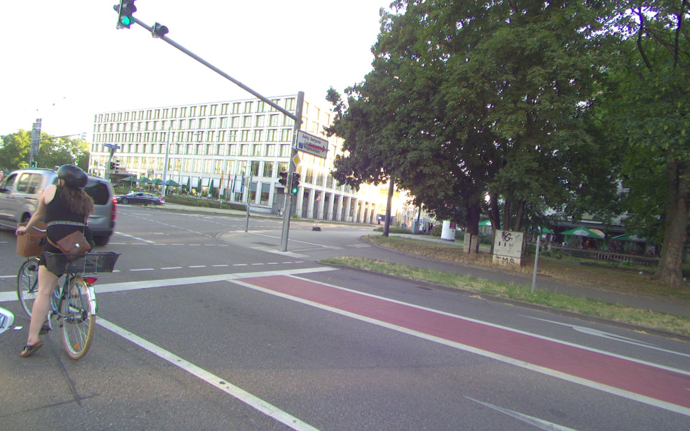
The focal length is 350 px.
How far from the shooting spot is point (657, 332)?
7.78m

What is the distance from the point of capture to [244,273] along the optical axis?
879cm

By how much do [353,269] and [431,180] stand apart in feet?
16.2

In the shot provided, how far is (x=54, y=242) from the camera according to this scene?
3.14 meters

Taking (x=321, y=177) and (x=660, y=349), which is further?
(x=321, y=177)

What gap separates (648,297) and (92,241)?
1583 cm

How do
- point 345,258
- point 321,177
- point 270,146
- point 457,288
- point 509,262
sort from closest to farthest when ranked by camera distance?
point 457,288
point 345,258
point 509,262
point 270,146
point 321,177

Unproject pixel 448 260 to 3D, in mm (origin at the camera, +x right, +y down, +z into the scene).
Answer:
(4751, 1577, 16494)

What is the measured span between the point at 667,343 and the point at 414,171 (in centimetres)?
929

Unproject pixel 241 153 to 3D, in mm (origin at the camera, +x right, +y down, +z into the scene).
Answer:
(-22694, -14887, 76468)

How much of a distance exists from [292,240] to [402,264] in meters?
6.88

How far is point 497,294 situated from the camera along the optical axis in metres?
9.74

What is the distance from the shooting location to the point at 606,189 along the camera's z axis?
1599cm

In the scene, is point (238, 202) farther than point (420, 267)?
Yes

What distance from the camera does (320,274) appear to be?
1031 centimetres

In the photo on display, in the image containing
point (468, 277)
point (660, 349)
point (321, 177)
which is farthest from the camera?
point (321, 177)

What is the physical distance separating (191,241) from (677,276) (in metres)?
19.5

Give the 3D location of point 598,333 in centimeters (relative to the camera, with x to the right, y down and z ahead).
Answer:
(504, 209, 710)

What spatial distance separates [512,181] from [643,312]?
5.48 m

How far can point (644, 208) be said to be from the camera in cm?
1916

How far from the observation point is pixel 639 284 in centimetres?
1390

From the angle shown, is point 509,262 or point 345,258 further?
point 509,262

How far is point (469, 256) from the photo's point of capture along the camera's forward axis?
1781cm
